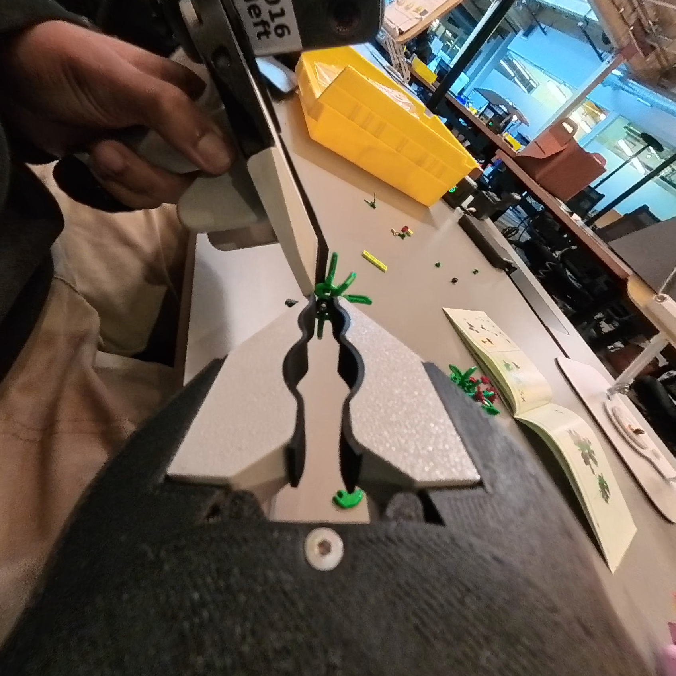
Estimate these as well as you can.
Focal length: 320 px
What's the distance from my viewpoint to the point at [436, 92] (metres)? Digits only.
1.487

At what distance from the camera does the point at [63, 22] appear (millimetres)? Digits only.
131

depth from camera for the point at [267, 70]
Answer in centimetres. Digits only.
48.9

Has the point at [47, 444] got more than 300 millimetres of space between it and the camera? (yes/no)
no

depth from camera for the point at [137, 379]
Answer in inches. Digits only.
8.0

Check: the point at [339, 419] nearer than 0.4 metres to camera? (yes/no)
yes

